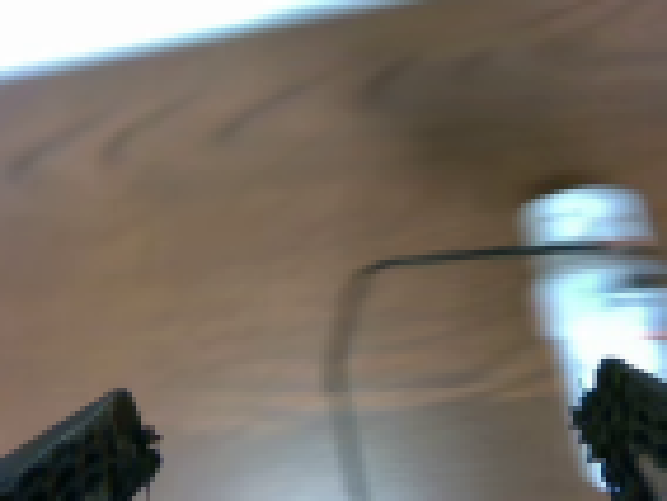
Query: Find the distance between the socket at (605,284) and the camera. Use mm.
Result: 289
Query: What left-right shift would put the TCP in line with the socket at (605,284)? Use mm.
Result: 163 right
